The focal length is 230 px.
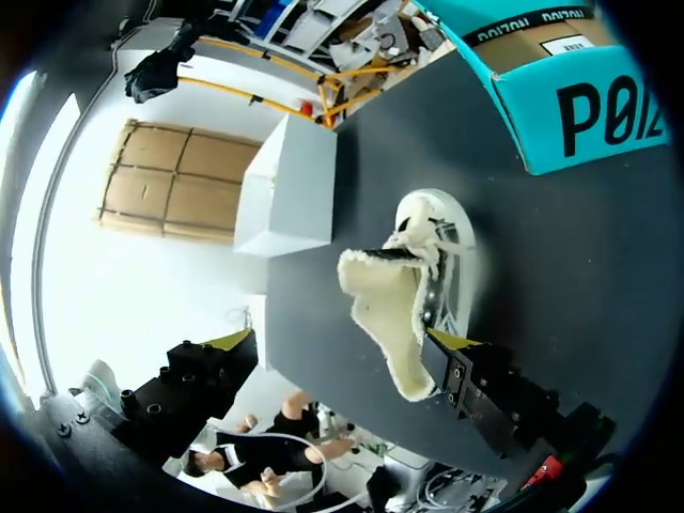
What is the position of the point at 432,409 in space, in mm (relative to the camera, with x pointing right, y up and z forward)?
(122, -214, 238)

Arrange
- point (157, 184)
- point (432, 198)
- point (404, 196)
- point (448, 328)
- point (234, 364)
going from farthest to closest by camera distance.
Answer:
point (157, 184)
point (404, 196)
point (432, 198)
point (448, 328)
point (234, 364)

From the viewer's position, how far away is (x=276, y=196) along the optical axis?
0.412m

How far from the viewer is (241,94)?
106.2 centimetres

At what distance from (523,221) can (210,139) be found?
1780 millimetres

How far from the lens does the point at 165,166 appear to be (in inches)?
42.80

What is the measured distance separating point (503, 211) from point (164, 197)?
5.319 feet

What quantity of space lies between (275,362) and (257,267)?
97.0 cm

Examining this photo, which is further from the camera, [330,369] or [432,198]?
[330,369]

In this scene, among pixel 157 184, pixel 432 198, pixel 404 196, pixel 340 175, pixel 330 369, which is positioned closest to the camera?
pixel 432 198

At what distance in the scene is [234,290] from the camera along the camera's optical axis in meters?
1.413

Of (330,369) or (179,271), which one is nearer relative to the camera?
(330,369)

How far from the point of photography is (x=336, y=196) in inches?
19.20

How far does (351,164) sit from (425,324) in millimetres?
378

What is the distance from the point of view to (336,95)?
70.55 inches

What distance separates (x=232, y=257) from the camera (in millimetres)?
1427

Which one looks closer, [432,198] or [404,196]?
[432,198]

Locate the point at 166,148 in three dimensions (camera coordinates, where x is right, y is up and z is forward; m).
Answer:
(-1.229, 0.732, 1.087)

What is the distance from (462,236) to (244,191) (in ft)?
2.300

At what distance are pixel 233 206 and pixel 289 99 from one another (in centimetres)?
125.9

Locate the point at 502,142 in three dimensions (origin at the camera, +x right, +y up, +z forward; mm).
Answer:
(200, 139, 206)

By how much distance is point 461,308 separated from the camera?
0.698 feet

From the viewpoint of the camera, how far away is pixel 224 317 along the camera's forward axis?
134.9cm
